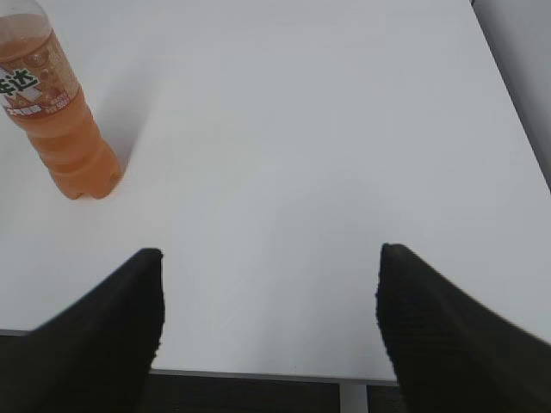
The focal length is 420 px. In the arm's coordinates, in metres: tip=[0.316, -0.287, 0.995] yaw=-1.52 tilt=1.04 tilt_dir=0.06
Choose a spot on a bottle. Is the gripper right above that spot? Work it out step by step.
Bottle: at (40, 92)
Going straight down, the gripper lands at: (274, 410)
Gap right in the picture ≈ -0.178 m
Gap up in the picture ≈ 0.206 m
Picture right, in the arm's axes = (cos(yaw), sin(yaw)) = (cos(-1.52), sin(-1.52)) = (0.051, -0.999)
Picture up, in the arm's axes = (-sin(yaw), cos(yaw)) = (0.999, 0.051)
Move = gap right × picture right + gap up × picture up = -0.178 × (0.051, -0.999) + 0.206 × (0.999, 0.051) = (0.197, 0.188) m
New position = tip + move = (0.316, -0.287) + (0.197, 0.188) = (0.513, -0.099) m
Length of the move = √(0.197² + 0.188²) = 0.272 m
Lined up (within 0.02 m)? 0.272 ≥ 0.02, so no
